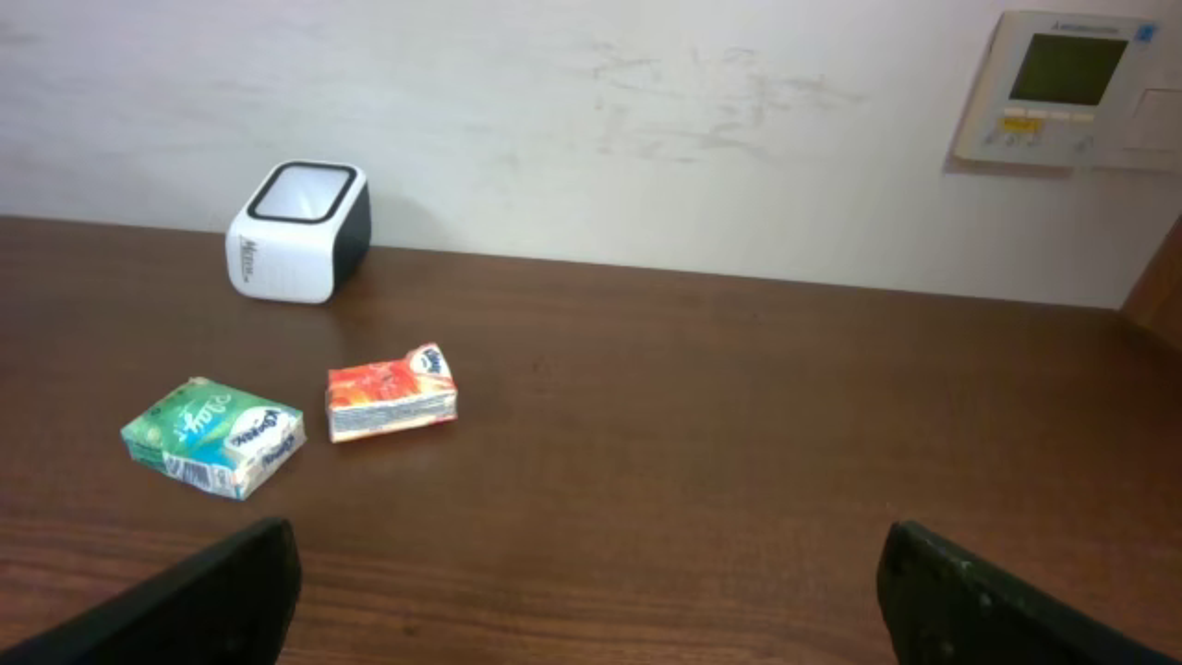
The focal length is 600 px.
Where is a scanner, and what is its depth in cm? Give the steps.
Location: (296, 233)
Edges: (230, 227), (370, 236)
Apparent size = √((370 - 230)² + (236 - 227)²) = 140 px
Physical size ≈ 11.6 cm
Depth = focal length × physical size / apparent size = 600 × 11.6 / 140 = 49.7 cm
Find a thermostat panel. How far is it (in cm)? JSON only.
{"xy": [1068, 84], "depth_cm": 52.6}
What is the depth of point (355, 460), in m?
0.350
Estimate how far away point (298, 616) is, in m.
0.262
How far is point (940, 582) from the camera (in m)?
0.079
